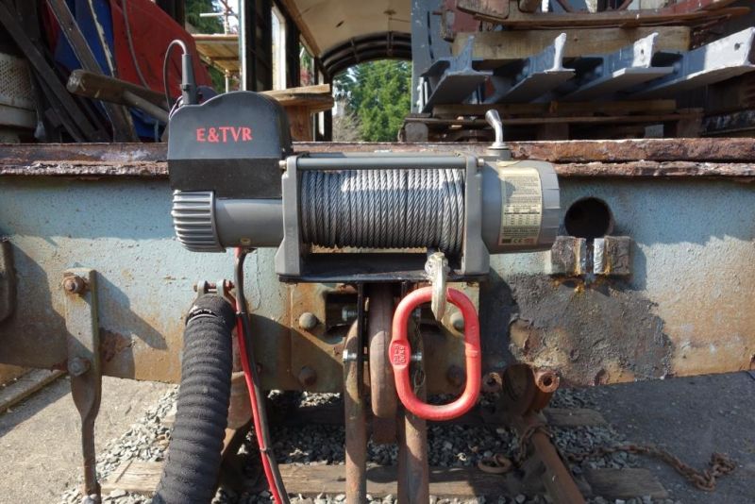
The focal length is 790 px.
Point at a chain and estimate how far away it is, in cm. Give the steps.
Location: (662, 455)
Edge pixels: (480, 462), (733, 468)
Apparent size = √((733 - 480)² + (468 - 462)²) = 253 px
True size ≈ 59.0 cm
Depth = focal length · true size / apparent size = 790 · 59.0 / 253 = 184.2 cm
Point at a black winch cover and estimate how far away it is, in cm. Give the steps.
Location: (229, 146)
Edge pixels: (168, 154), (290, 138)
Apparent size = √((290 - 168)² + (154 - 138)²) = 123 px
True size ≈ 16.4 cm
Depth = focal length · true size / apparent size = 790 · 16.4 / 123 = 105.3 cm
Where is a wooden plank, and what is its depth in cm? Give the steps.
Location: (336, 479)
Edge pixels: (106, 479), (521, 483)
Apparent size = √((521 - 106)² + (483 - 479)²) = 415 px
True size ≈ 89.3 cm
Depth = focal length · true size / apparent size = 790 · 89.3 / 415 = 170.0 cm
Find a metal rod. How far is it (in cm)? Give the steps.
Location: (379, 163)
Edge pixels: (296, 163), (464, 161)
Apparent size = √((464 - 296)² + (163 - 161)²) = 168 px
True size ≈ 21.5 cm
Depth = focal length · true size / apparent size = 790 · 21.5 / 168 = 101.1 cm
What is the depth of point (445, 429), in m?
2.014
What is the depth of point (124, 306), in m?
1.370
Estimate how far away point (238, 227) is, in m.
1.065
